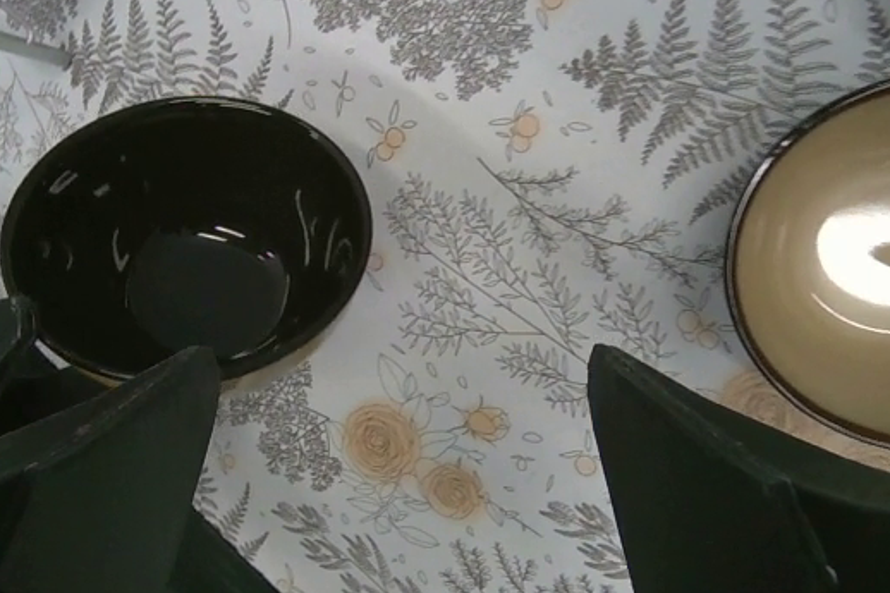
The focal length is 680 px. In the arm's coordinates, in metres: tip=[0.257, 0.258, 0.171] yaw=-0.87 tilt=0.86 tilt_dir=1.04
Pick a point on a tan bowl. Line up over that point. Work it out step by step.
Tan bowl: at (844, 224)
Spot straight below the gripper: (535, 292)
Offset right in the image: about 0.114 m
Offset up in the image: about 0.030 m
Image right, in the arm's axes = (cos(yaw), sin(yaw)) = (cos(-0.87), sin(-0.87)) = (0.645, -0.764)
Image up, in the arm's axes = (-sin(yaw), cos(yaw)) = (0.764, 0.645)
Move = offset right * image right + offset up * image up = 0.114 * (0.645, -0.764) + 0.030 * (0.764, 0.645) = (0.096, -0.068) m
Goal = tip + move = (0.257, 0.258) + (0.096, -0.068) = (0.353, 0.190) m
Length of the move = sqrt(0.096^2 + (-0.068)^2) = 0.118 m
Lined up before moving (within 0.02 m)? 0.118 >= 0.02, so no
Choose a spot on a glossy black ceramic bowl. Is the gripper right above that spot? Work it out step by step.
Glossy black ceramic bowl: at (188, 222)
Spot straight below the gripper: (535, 292)
Offset right in the image: about -0.115 m
Offset up in the image: about 0.030 m
Image right, in the arm's axes = (cos(yaw), sin(yaw)) = (cos(-0.87), sin(-0.87)) = (0.645, -0.764)
Image up, in the arm's axes = (-sin(yaw), cos(yaw)) = (0.764, 0.645)
Move = offset right * image right + offset up * image up = -0.115 * (0.645, -0.764) + 0.030 * (0.764, 0.645) = (-0.051, 0.107) m
Goal = tip + move = (0.257, 0.258) + (-0.051, 0.107) = (0.206, 0.365) m
Length of the move = sqrt((-0.051)^2 + 0.107^2) = 0.119 m
Lined up (within 0.02 m)? 0.119 >= 0.02, so no
